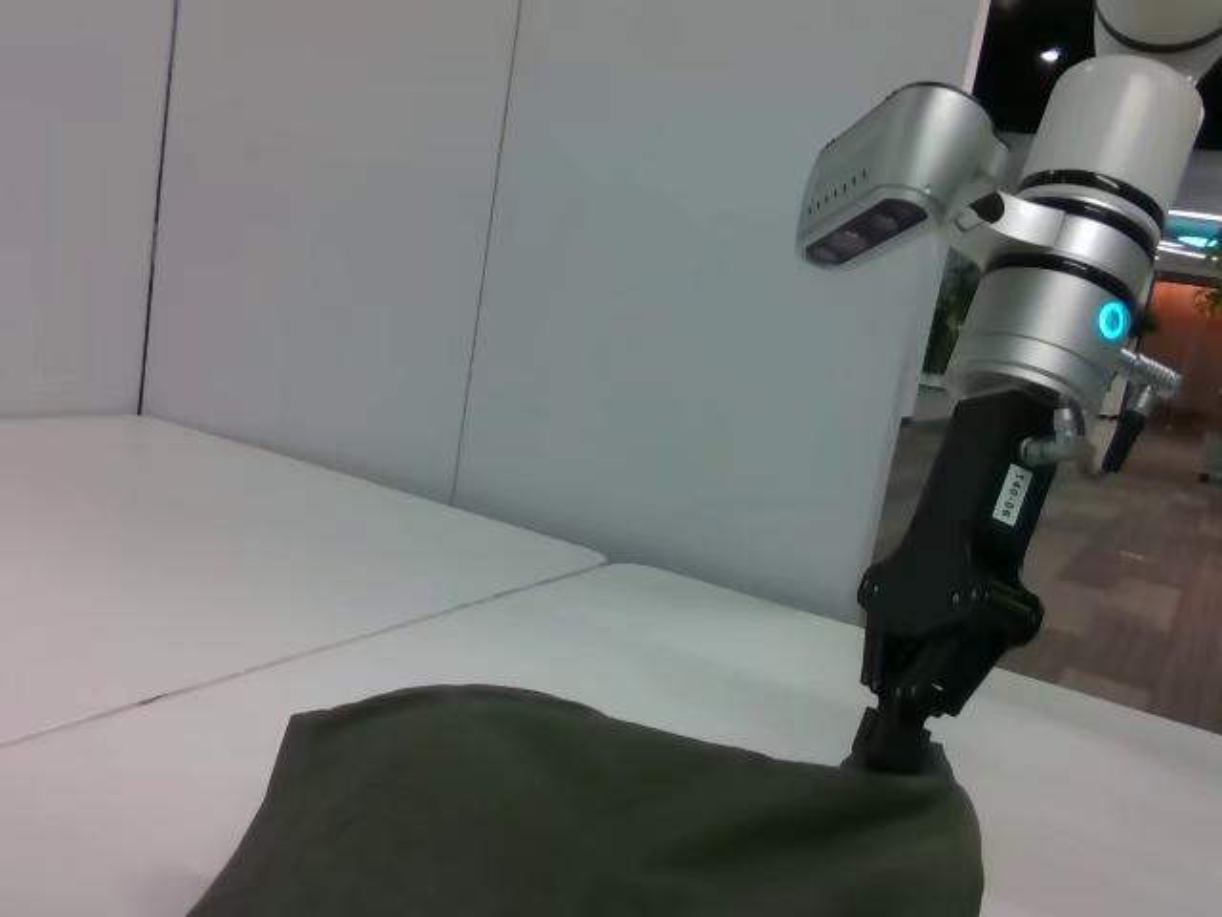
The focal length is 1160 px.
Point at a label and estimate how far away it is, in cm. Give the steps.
Position in the image: (1016, 486)
Endpoints: (1002, 523), (1021, 469)
Size in the image = sqrt((1021 - 1002)^2 + (523 - 469)^2) = 57 px
Actual size: about 2.4 cm
Depth = focal length * actual size / size in the image = 1160 * 2.4 / 57 = 48.8 cm
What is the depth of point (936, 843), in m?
0.44
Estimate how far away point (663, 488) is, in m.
1.00
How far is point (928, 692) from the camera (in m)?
0.48
